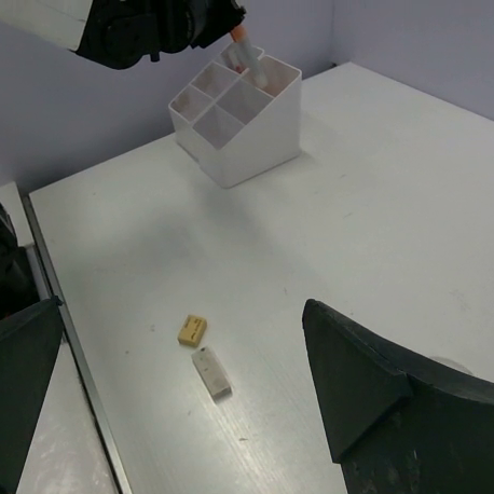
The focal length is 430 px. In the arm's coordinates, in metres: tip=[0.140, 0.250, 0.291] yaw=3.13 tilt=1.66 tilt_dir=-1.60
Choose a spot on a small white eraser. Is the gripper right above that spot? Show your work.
Small white eraser: pixel (207, 366)
Spot straight below the gripper: below the picture
Gap right in the picture ≈ -0.036 m
Gap up in the picture ≈ 0.139 m
Picture right, in the arm's axes = (cos(yaw), sin(yaw)) = (cos(3.13), sin(3.13)) = (-1.000, 0.012)
Picture up, in the arm's axes = (-sin(yaw), cos(yaw)) = (-0.012, -1.000)
Move = gap right × picture right + gap up × picture up = -0.036 × (-1.000, 0.012) + 0.139 × (-0.012, -1.000) = (0.034, -0.139) m
Goal = tip + move = (0.140, 0.250) + (0.034, -0.139) = (0.174, 0.111) m
Length of the move = √(0.034² + (-0.139)²) = 0.143 m
Lined up (within 0.02 m)? 0.143 ≥ 0.02, so no
